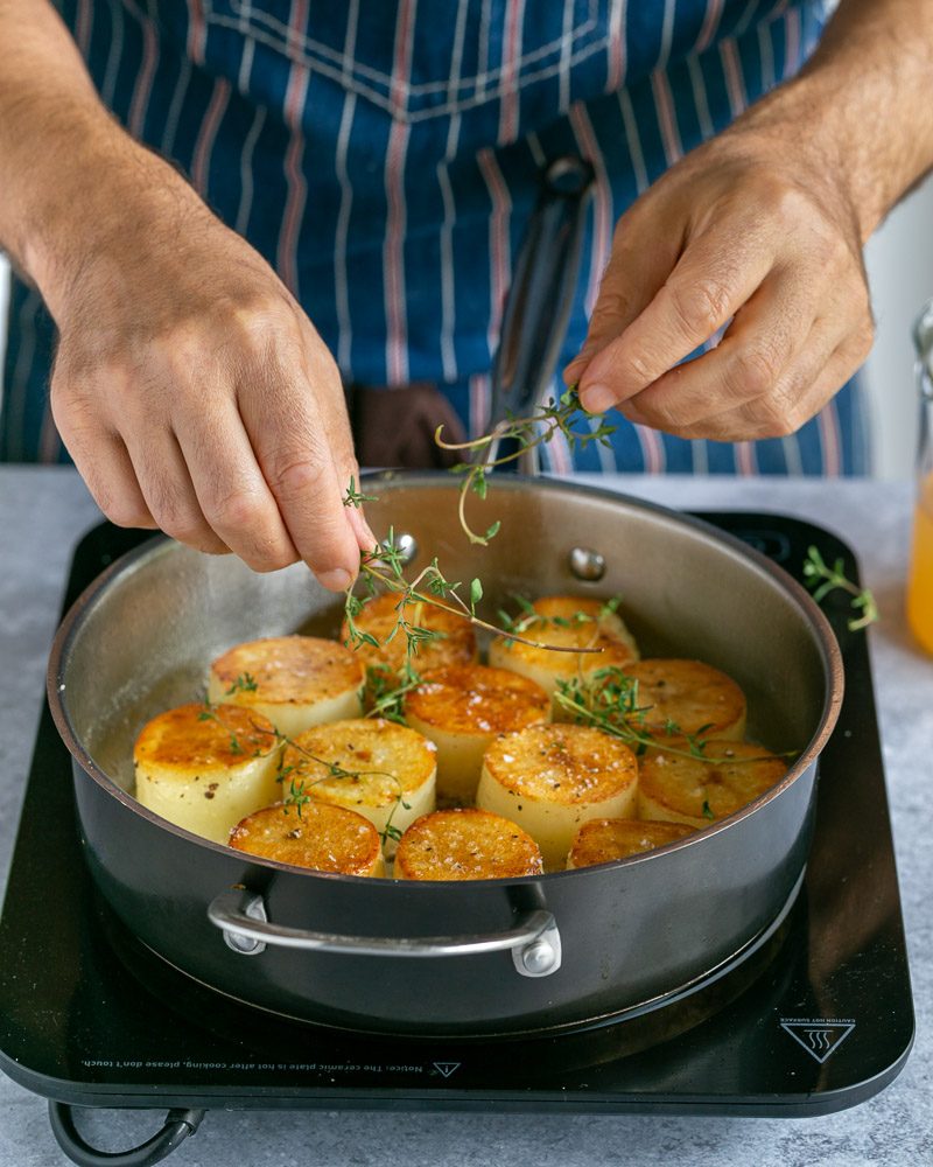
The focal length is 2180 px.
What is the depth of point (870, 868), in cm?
73.1
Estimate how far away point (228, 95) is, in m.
1.00
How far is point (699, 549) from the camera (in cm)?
81.3
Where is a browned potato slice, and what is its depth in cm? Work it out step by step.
Pixel: (558, 783)
Opposite edges: (479, 787), (637, 778)
Apparent span = √((637 − 479)² + (787 − 778)²) = 158 px
True span ≈ 5.3 cm
Depth = focal length × true span ÷ apparent span = 2180 × 5.3 ÷ 158 = 73.1 cm
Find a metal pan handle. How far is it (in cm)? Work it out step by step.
Pixel: (260, 934)
Opposite edges: (208, 916), (558, 951)
Apparent span = √((558 − 208)² + (951 − 916)²) = 352 px
True span ≈ 9.9 cm
Depth = focal length × true span ÷ apparent span = 2180 × 9.9 ÷ 352 = 61.3 cm
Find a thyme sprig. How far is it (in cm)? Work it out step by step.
Pixel: (419, 595)
Opposite edges: (349, 588), (598, 651)
Apparent span = √((598 − 349)² + (651 − 588)²) = 257 px
True span ≈ 8.4 cm
Depth = focal length × true span ÷ apparent span = 2180 × 8.4 ÷ 257 = 71.3 cm
